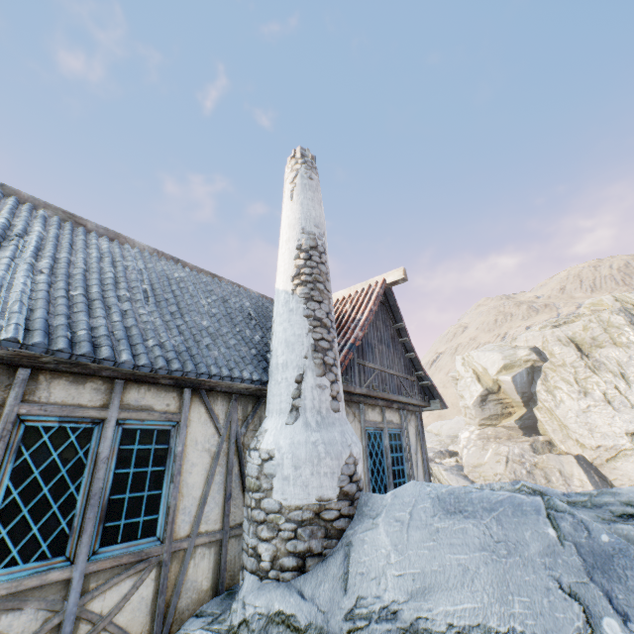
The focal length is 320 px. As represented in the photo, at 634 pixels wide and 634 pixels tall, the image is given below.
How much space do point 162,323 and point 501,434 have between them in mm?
35543

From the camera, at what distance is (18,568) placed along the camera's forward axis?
2.78 meters

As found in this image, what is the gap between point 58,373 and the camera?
335 centimetres

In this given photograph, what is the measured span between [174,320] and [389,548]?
4185 mm

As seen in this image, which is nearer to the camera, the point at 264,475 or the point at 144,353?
the point at 144,353

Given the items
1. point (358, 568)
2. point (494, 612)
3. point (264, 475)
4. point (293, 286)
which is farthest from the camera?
point (293, 286)

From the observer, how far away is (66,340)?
3102 mm

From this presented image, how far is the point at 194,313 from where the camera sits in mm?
5520

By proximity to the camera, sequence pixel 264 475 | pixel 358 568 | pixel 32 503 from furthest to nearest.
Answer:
pixel 264 475
pixel 358 568
pixel 32 503

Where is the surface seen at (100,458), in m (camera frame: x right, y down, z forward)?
(-2.32, 1.51, 3.40)

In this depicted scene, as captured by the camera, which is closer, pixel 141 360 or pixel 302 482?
pixel 141 360

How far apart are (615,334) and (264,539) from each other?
116 feet

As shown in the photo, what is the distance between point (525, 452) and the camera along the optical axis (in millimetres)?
28016

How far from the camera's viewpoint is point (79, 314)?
3.62 m

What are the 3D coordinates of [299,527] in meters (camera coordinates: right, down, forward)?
(-0.20, 2.44, 3.68)

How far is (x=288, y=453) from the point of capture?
13.1 feet

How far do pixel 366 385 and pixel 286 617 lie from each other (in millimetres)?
3846

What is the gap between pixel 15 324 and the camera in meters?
2.88

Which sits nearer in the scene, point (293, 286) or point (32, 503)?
point (32, 503)

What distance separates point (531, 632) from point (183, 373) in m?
4.09

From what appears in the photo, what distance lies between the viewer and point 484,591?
2.84 metres

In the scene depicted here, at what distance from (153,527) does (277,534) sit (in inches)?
56.3

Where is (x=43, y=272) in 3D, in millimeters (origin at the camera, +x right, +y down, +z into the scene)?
(-3357, -540, 3885)
